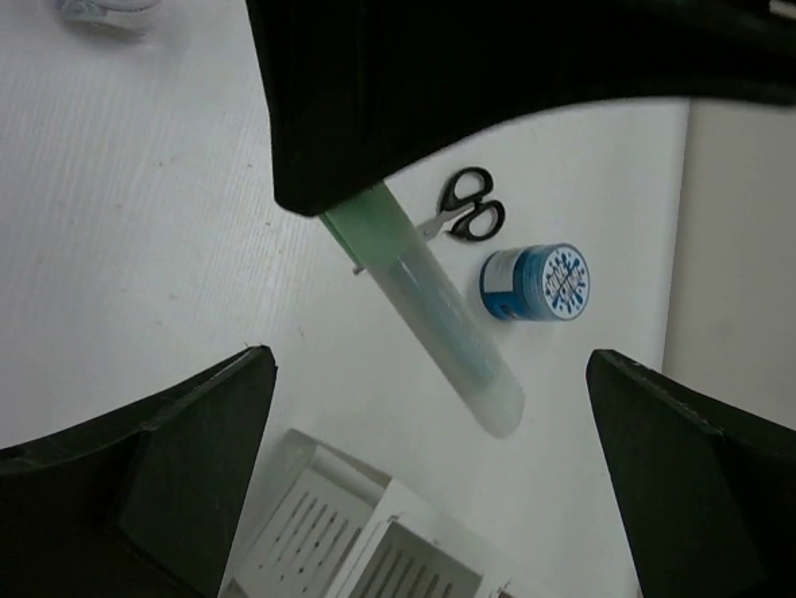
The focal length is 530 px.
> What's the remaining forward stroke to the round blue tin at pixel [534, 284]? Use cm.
The round blue tin at pixel [534, 284] is 19.3 centimeters ahead.
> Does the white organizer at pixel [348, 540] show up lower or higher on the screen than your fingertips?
In the shot, the white organizer at pixel [348, 540] appears lower than the fingertips.
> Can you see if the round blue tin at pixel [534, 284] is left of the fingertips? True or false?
False.
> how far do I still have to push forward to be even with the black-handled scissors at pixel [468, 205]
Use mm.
Something like 269 millimeters.
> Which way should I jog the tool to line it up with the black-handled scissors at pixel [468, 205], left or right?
Confirmed: right.
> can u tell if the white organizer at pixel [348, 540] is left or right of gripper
Left, that's it.
